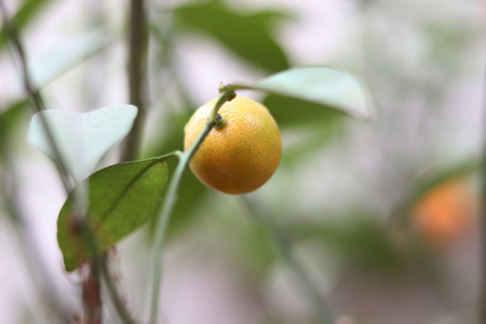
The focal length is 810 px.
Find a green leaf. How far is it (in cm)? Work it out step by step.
Position in the image: (319, 90)
Endpoints: (233, 84), (370, 99)
Apparent span = sqrt((370 - 233)^2 + (99 - 84)^2) = 138 px
Physical span: about 4.5 cm
Depth = focal length * physical span / apparent span = 810 * 4.5 / 138 = 26.4 cm
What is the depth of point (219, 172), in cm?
25.9
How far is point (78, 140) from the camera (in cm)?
23.6
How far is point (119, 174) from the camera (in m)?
0.254
